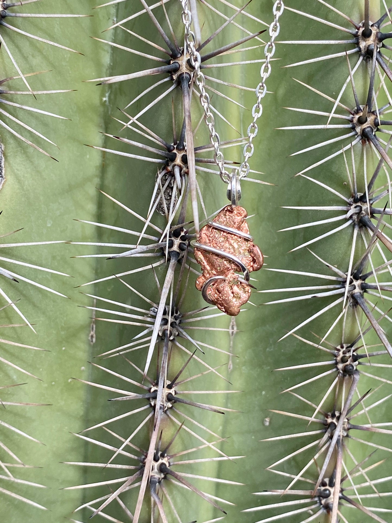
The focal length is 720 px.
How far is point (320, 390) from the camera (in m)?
0.214
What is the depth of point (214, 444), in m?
0.222
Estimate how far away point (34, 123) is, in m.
0.198
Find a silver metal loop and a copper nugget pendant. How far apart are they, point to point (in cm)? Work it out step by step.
Silver metal loop: pixel (234, 188), depth ≈ 19.0 cm
Copper nugget pendant: pixel (227, 260), depth ≈ 18.2 cm
Offset across the image ≈ 1.9 cm
Depth offset = 19.0 − 18.2 = 0.8 cm
Straight-line distance = √(offset across the image² + depth offset²) = √(1.9² + 0.8²) = 2.1 cm
